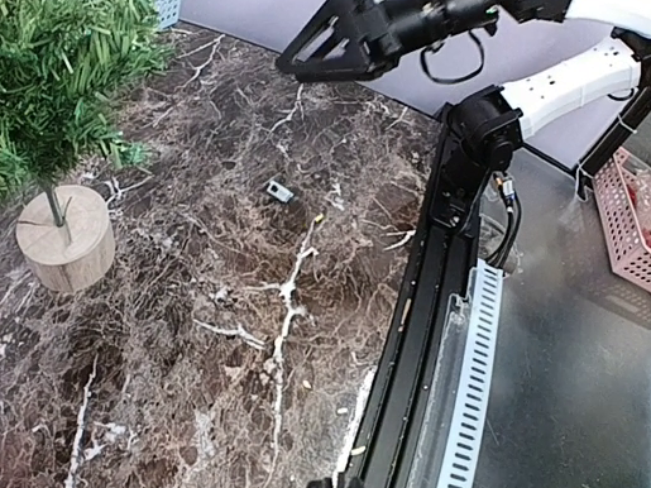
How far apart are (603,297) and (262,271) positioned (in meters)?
0.502

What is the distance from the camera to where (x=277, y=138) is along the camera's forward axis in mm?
562

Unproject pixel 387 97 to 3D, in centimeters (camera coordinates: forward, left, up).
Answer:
(69.9, -10.4, 24.6)

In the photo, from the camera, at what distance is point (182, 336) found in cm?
37.4

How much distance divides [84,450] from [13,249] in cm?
22.1

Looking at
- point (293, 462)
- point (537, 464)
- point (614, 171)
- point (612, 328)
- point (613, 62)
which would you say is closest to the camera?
point (293, 462)

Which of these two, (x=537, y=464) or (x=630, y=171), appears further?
(x=630, y=171)

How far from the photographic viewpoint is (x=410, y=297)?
1.549 feet

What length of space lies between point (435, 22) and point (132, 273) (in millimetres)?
364

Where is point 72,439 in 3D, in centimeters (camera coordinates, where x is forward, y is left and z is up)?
(29.1, 21.0, -15.9)

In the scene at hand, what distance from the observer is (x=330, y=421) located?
0.365 m

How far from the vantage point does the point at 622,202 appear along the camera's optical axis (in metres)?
0.617

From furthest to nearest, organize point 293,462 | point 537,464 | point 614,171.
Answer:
point 614,171, point 537,464, point 293,462

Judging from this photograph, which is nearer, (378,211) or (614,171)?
(378,211)

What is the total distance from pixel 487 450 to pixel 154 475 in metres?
0.313

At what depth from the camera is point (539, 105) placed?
453 mm

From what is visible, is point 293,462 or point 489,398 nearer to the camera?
point 293,462

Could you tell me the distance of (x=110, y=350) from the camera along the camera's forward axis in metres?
0.347

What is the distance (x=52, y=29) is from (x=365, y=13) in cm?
23.6

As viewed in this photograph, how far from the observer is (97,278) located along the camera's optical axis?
14.91 inches

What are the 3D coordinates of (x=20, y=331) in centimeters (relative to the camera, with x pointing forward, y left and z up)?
(32.7, 28.2, -7.8)

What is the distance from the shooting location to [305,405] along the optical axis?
36.7 centimetres

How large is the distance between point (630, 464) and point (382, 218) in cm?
45.9
